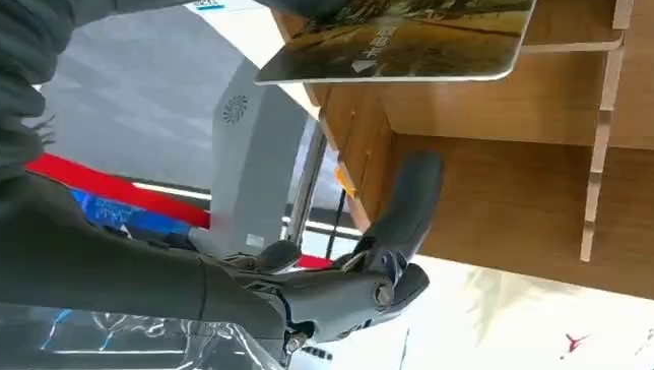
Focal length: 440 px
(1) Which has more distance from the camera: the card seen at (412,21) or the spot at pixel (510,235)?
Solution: spot at pixel (510,235)
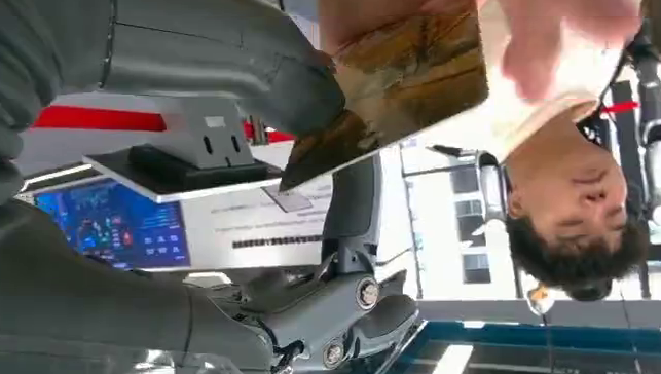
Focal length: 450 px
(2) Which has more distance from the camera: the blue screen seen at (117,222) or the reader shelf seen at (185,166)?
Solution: blue screen
